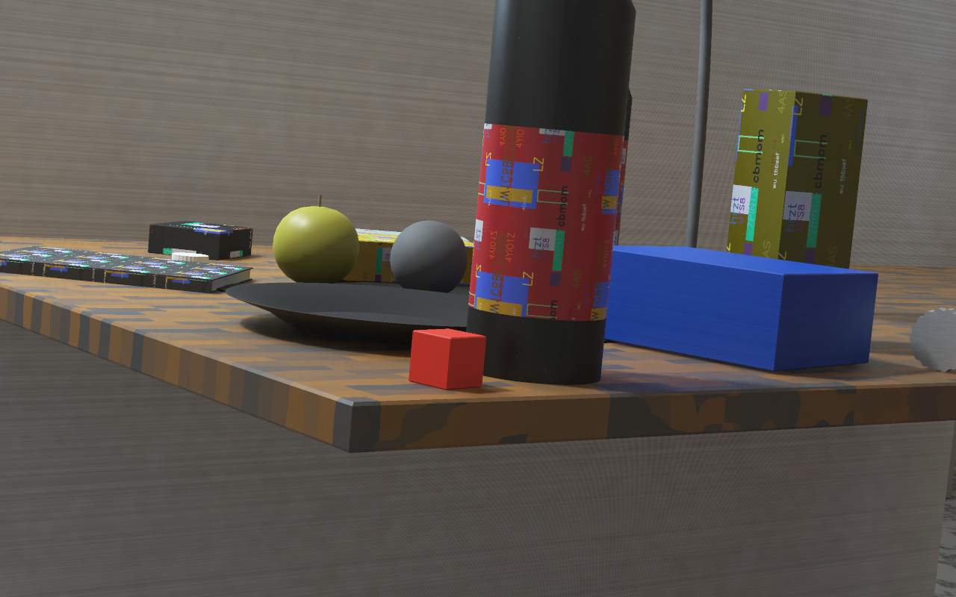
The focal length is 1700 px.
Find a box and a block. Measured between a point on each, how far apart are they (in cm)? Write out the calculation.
Box: at (200, 239), depth ≈ 166.6 cm
Block: at (447, 359), depth ≈ 98.2 cm
Difference in the image plane ≈ 27.1 cm
Depth difference = 166.6 - 98.2 = 68.4 cm
Total distance = √(difference in the image plane² + depth difference²) = √(27.1² + 68.4²) = 73.6 cm
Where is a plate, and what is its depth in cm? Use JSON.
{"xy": [358, 308], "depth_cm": 128.7}
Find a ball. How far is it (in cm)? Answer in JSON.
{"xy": [429, 257], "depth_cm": 143.1}
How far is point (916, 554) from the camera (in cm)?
268.2
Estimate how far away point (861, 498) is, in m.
2.582
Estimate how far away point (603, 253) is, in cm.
105.2
